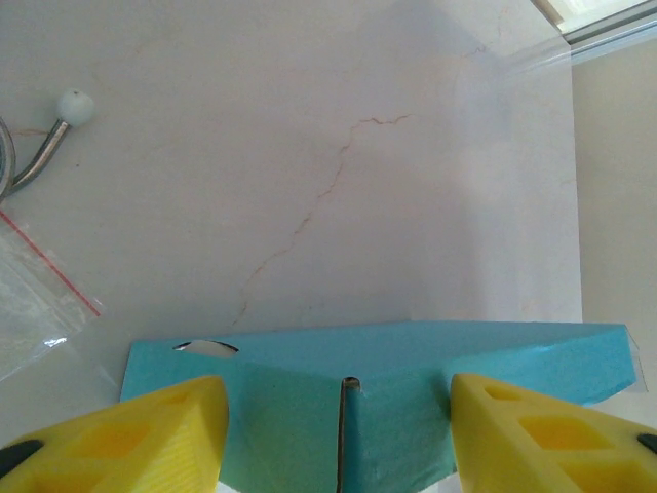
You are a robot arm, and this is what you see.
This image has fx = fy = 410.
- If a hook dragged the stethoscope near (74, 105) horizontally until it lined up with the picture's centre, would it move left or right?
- right
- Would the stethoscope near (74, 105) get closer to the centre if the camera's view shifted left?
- yes
